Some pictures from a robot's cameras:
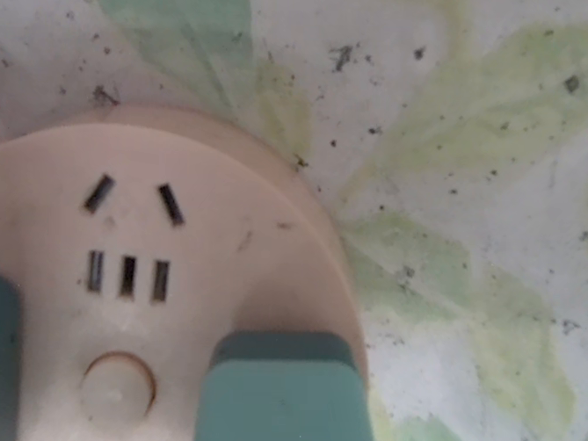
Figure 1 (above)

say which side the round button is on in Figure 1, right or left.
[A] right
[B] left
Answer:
[B] left
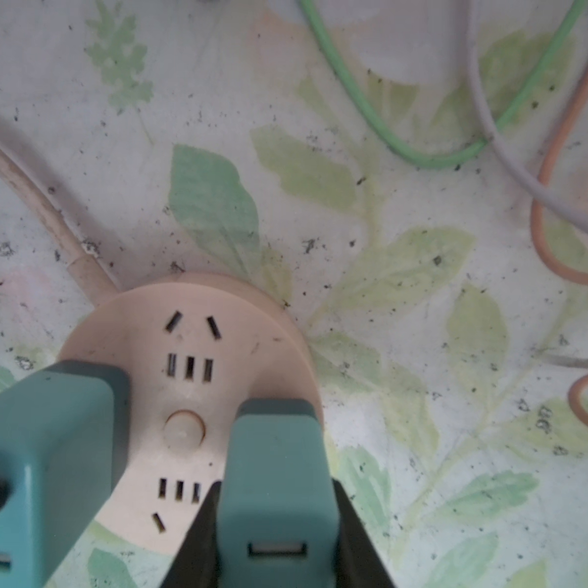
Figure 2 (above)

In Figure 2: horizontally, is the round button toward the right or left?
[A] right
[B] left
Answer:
[B] left
